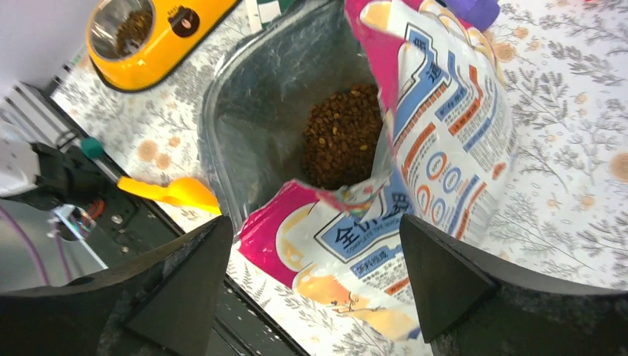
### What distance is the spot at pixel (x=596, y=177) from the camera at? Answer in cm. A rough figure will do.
42

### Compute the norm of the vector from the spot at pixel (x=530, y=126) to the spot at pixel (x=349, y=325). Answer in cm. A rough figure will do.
38

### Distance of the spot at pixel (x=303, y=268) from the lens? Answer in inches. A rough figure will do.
8

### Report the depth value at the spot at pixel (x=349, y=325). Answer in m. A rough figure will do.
0.45

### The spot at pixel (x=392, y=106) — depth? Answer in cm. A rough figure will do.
20

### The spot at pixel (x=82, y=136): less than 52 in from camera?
Yep.

